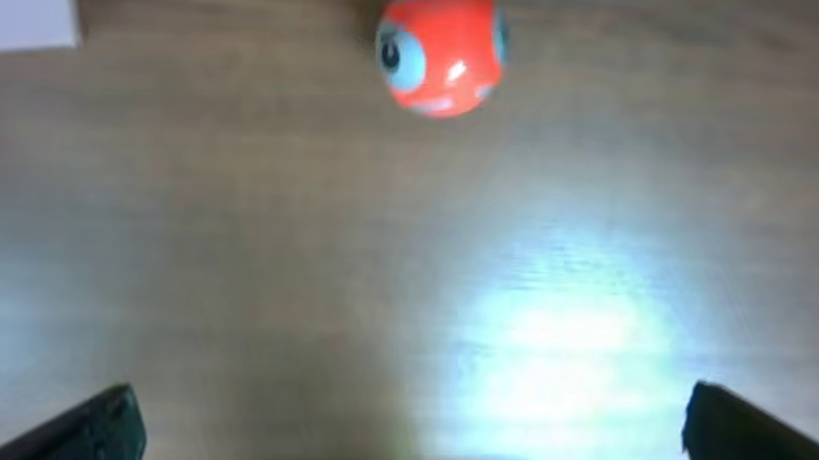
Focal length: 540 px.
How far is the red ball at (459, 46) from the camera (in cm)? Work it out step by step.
Physical size ≈ 5.7 cm
Opposite edges: (376, 46), (505, 46)
Size in the image = 505 − 376 = 129 px
Distance = focal length × physical size ÷ size in the image = 540 × 5.7 ÷ 129 = 23.9 cm
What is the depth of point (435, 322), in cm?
33.4
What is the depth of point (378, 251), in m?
0.316
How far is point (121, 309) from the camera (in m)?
0.317
